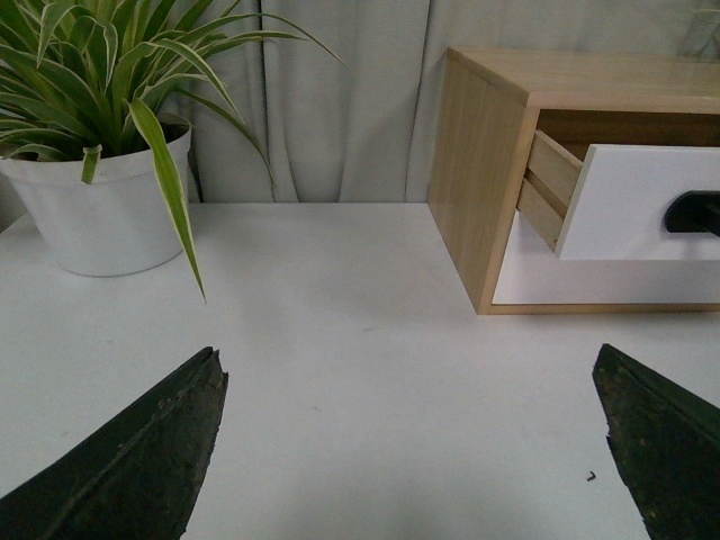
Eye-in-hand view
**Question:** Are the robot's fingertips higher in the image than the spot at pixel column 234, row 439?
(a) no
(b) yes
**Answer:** b

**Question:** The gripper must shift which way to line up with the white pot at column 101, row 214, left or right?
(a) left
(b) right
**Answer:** a

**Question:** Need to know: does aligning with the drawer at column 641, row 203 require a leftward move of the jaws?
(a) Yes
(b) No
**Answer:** b

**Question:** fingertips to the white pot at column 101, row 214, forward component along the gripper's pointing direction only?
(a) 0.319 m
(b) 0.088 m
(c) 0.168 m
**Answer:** a

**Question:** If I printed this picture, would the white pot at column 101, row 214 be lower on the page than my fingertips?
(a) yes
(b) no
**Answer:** b

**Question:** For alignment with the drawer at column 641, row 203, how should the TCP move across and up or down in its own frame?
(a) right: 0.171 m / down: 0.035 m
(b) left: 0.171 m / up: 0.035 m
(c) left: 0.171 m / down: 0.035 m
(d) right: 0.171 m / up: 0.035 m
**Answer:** a

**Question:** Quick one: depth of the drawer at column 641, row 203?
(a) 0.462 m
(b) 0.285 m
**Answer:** b

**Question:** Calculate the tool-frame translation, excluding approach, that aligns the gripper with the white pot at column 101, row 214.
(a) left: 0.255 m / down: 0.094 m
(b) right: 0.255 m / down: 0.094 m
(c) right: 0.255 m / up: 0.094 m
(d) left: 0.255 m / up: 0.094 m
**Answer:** a

